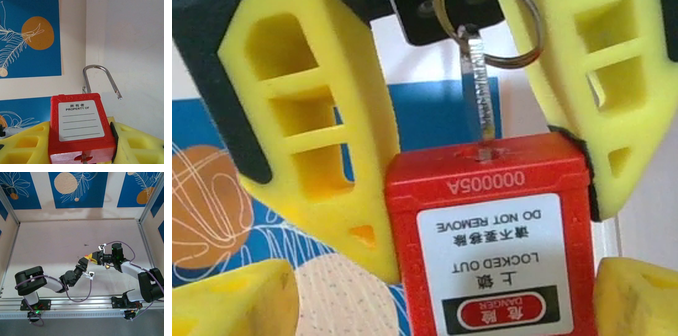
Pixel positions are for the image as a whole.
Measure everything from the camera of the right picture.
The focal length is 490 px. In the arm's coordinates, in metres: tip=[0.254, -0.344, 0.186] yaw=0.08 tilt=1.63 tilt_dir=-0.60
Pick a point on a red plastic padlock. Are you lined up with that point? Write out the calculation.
Red plastic padlock: pixel (492, 263)
Where the gripper would land, going straight down: (446, 284)
Error right in the picture ≈ 0.000 m
Error up in the picture ≈ -0.004 m
Picture right, in the arm's axes = (cos(yaw), sin(yaw)) = (cos(0.08), sin(0.08)) = (0.997, 0.080)
Picture up, in the arm's axes = (-sin(yaw), cos(yaw)) = (-0.080, 0.997)
Move = error right × picture right + error up × picture up = 0.000 × (0.997, 0.080) + (-0.004) × (-0.080, 0.997) = (0.000, -0.004) m
Goal = tip + move = (0.254, -0.344) + (0.000, -0.004) = (0.254, -0.348) m
Length of the move = √(0.000² + (-0.004)²) = 0.004 m
Lined up (within 0.02 m)? 0.004 < 0.02, so yes
